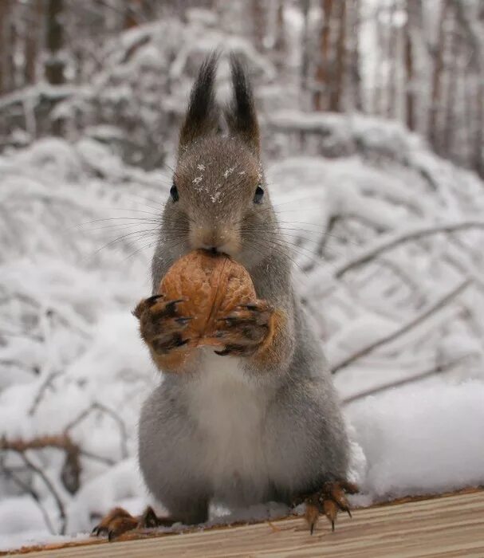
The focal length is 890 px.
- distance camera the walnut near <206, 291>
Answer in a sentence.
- From the viewpoint of this photo, the walnut near <206, 291> is 348 mm away.
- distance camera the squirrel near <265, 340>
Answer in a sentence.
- From the viewpoint of this photo, the squirrel near <265, 340> is 358 mm away.
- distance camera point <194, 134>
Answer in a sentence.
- From the viewpoint of this photo, point <194, 134> is 434 mm away.
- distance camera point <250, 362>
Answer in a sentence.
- From the viewpoint of this photo, point <250, 362> is 364 mm away.
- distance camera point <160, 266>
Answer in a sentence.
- From the viewpoint of this photo, point <160, 266> is 404 mm away.
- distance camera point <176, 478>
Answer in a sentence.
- From the viewpoint of this photo, point <176, 478> is 397 mm away.
